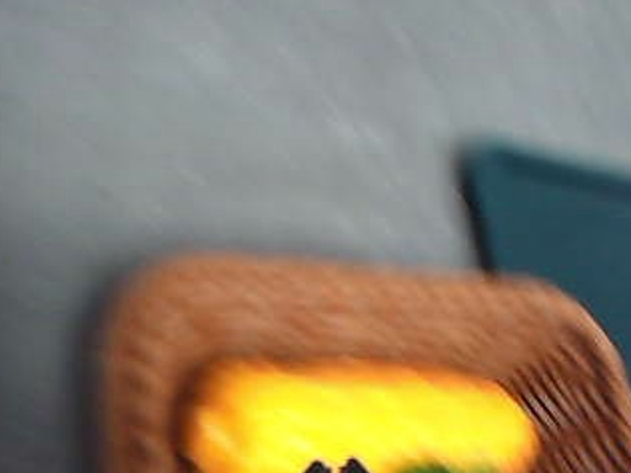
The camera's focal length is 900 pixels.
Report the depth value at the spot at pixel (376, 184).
Approximately 0.43 m
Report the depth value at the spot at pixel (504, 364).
Approximately 0.35 m
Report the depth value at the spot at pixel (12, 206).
Approximately 0.33 m
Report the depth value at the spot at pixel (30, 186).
Approximately 0.34 m
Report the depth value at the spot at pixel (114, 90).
Approximately 0.38 m
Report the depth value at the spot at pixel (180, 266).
Approximately 0.28 m
